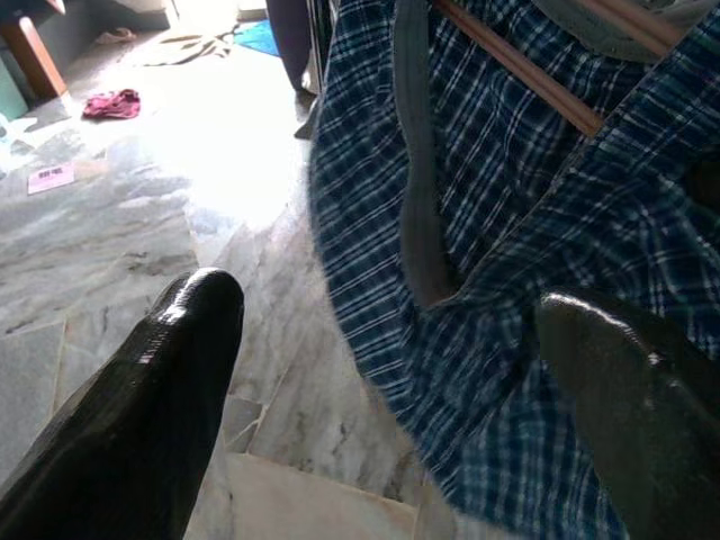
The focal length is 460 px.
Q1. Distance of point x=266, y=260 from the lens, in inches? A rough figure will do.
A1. 44 inches.

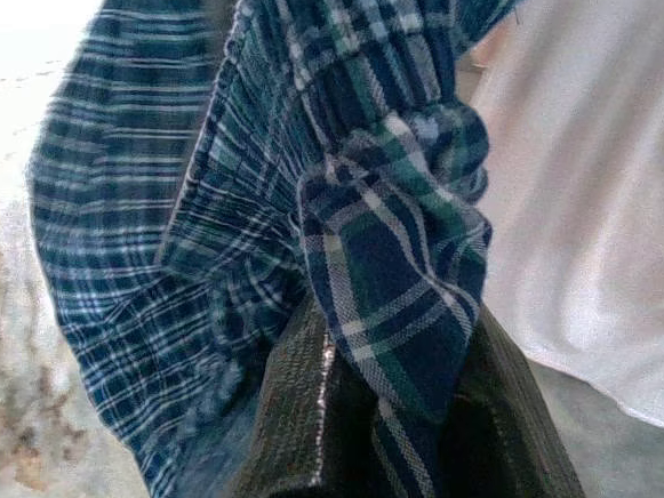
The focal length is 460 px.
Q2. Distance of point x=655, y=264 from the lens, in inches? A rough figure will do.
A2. 18 inches.

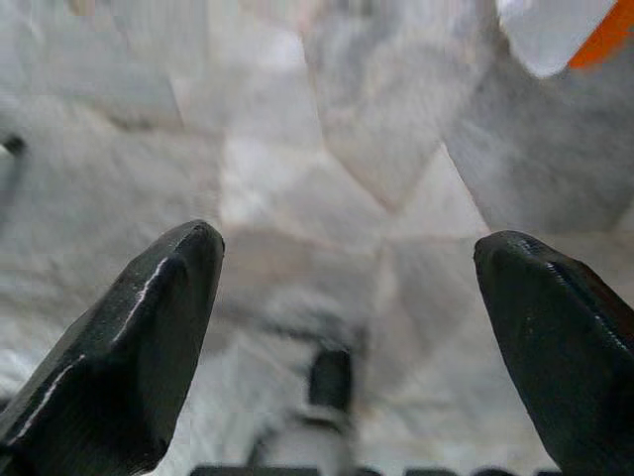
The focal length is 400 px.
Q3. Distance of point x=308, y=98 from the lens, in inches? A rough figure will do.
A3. 28 inches.

